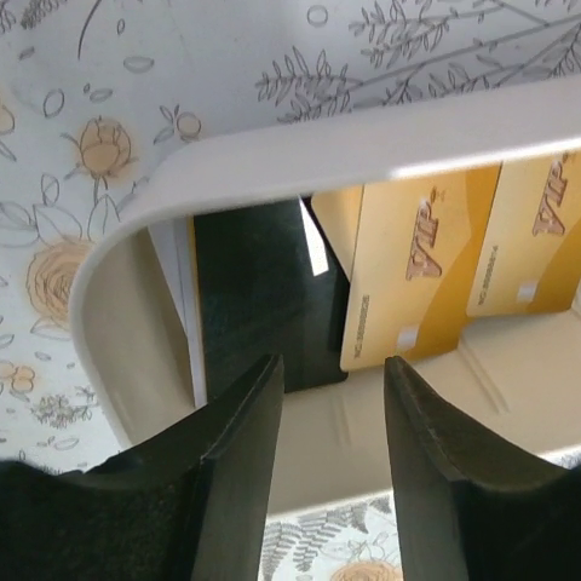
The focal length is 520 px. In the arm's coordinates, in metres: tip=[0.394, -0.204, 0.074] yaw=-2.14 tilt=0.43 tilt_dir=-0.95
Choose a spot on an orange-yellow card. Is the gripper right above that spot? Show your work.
Orange-yellow card: pixel (554, 187)
Going straight down, the gripper lands at: (319, 309)
Error right in the image ≈ 0.091 m
Error up in the image ≈ 0.034 m
Image right, in the arm's axes = (cos(yaw), sin(yaw)) = (cos(-2.14), sin(-2.14)) = (-0.539, -0.842)
Image up, in the arm's axes = (-sin(yaw), cos(yaw)) = (0.842, -0.539)
Move = error right × image right + error up × image up = 0.091 × (-0.539, -0.842) + 0.034 × (0.842, -0.539) = (-0.020, -0.095) m
Goal = tip + move = (0.394, -0.204) + (-0.020, -0.095) = (0.374, -0.299) m
Length of the move = √((-0.020)² + (-0.095)²) = 0.097 m
Lined up (within 0.02 m)? 0.097 ≥ 0.02, so no
